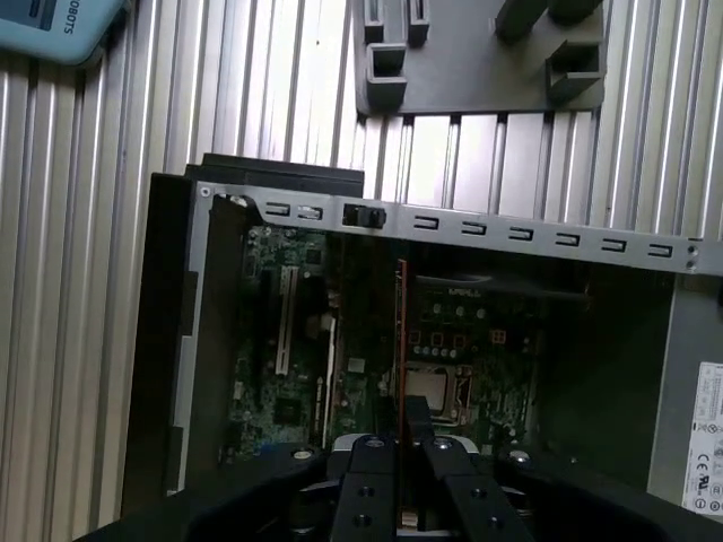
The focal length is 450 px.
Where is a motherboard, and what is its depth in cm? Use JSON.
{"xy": [332, 383], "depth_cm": 30.2}
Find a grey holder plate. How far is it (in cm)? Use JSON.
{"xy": [460, 70], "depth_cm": 36.7}
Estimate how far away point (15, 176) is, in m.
0.376
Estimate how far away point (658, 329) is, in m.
0.232
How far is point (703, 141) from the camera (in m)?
0.374
